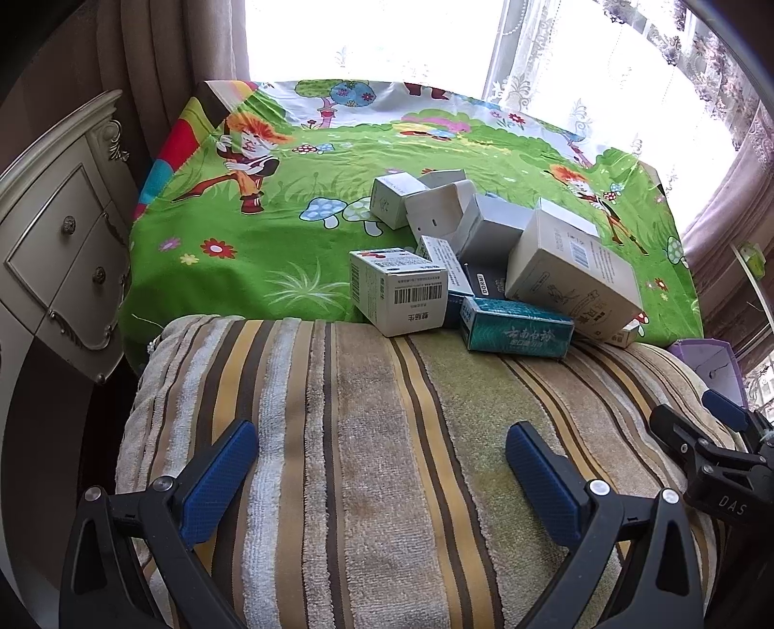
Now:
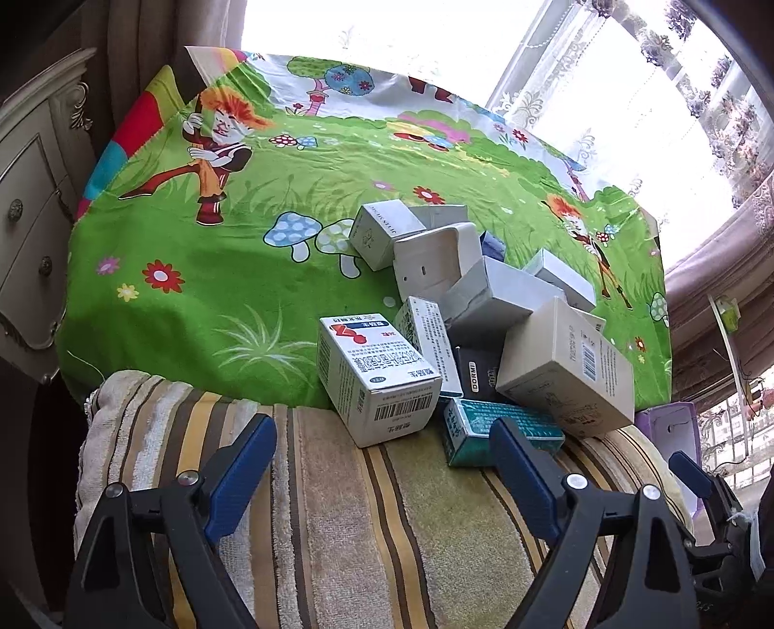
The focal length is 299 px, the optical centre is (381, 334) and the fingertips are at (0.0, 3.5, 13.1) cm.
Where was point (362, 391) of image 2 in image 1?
[381, 279]
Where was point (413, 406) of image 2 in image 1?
[427, 293]
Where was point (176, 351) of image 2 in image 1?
[231, 299]
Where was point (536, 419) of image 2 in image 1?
[544, 311]
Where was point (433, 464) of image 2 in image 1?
[454, 349]
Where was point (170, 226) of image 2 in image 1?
[219, 216]
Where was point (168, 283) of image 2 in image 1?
[222, 253]
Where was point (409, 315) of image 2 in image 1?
[422, 248]
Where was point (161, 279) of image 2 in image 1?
[216, 251]
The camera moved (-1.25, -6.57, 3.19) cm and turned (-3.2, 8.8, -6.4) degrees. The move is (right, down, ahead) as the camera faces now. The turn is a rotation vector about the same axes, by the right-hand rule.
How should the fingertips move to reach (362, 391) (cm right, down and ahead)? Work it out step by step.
Same point in image 1: (381, 279)
Lens distortion: small
Without the rotation = (381, 279) rotated by (3.2, -8.8, 6.4) degrees = (342, 259)
Shift in y = 259 − 391 = -132 px
Pixels from centre = 259 − 334 = -75 px
Depth = (focal length × move down − pixels from centre × move ahead) ÷ shift = (299 × (-6.57) − (-75) × 3.19) ÷ (-132) = (-1964.43 − (-239.25)) ÷ (-132) = -1725.18 ÷ (-132) = 13.1 cm
Right of the camera = (x − centre x) × depth ÷ focal length = (362 − 381) × 13.1 ÷ 299 = -0.8 cm
Down from the camera = (y − centre y) × depth ÷ focal length = (391 − 334) × 13.1 ÷ 299 = 2.5 cm
From the fingertips = (right, down, depth) − fingertips = (-0.8, 2.5, 13.1) − (0.0, 3.5, 13.1) = (-0.8, -1.0, 0.0) cm
Between the fingers? yes
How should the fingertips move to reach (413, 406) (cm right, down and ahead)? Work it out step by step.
Same point in image 1: (427, 293)
Lens distortion: small
Without the rotation = (427, 293) rotated by (3.2, -8.8, 6.4) degrees = (386, 279)
Shift in y = 279 − 406 = -127 px
Pixels from centre = 279 − 334 = -55 px
Depth = (focal length × move down − pixels from centre × move ahead) ÷ shift = (299 × (-6.57) − (-55) × 3.19) ÷ (-127) = (-1964.43 − (-175.45)) ÷ (-127) = -1788.98 ÷ (-127) = 14.1 cm
Right of the camera = (x − centre x) × depth ÷ focal length = (413 − 381) × 14.1 ÷ 299 = 1.5 cm
Down from the camera = (y − centre y) × depth ÷ focal length = (406 − 334) × 14.1 ÷ 299 = 3.4 cm
From the fingertips = (right, down, depth) − fingertips = (1.5, 3.4, 14.1) − (0.0, 3.5, 13.1) = (1.5, -0.1, 1.0) cm
Between the fingers? maybe
